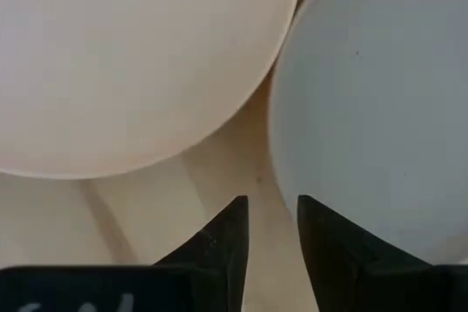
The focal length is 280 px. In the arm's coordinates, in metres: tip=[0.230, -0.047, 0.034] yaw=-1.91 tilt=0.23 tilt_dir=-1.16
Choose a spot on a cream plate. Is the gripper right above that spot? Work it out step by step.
Cream plate: at (103, 77)
Spot straight below the gripper: (256, 174)
Gap right in the picture ≈ -0.071 m
Gap up in the picture ≈ 0.049 m
Picture right, in the arm's axes = (cos(yaw), sin(yaw)) = (cos(-1.91), sin(-1.91)) = (-0.333, -0.943)
Picture up, in the arm's axes = (-sin(yaw), cos(yaw)) = (0.943, -0.333)
Move = gap right × picture right + gap up × picture up = -0.071 × (-0.333, -0.943) + 0.049 × (0.943, -0.333) = (0.070, 0.051) m
New position = tip + move = (0.230, -0.047) + (0.070, 0.051) = (0.300, 0.004) m
Length of the move = √(0.070² + 0.051²) = 0.087 m
Lined up (within 0.02 m)? 0.087 ≥ 0.02, so no
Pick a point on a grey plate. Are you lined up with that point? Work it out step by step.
Grey plate: at (408, 121)
Spot straight below the gripper: (256, 174)
Gap right in the picture ≈ 0.089 m
Gap up in the picture ≈ 0.027 m
Picture right, in the arm's axes = (cos(yaw), sin(yaw)) = (cos(-1.91), sin(-1.91)) = (-0.333, -0.943)
Picture up, in the arm's axes = (-sin(yaw), cos(yaw)) = (0.943, -0.333)
Move = gap right × picture right + gap up × picture up = 0.089 × (-0.333, -0.943) + 0.027 × (0.943, -0.333) = (-0.004, -0.093) m
New position = tip + move = (0.230, -0.047) + (-0.004, -0.093) = (0.226, -0.140) m
Length of the move = √((-0.004)² + (-0.093)²) = 0.093 m
Lined up (within 0.02 m)? 0.093 ≥ 0.02, so no
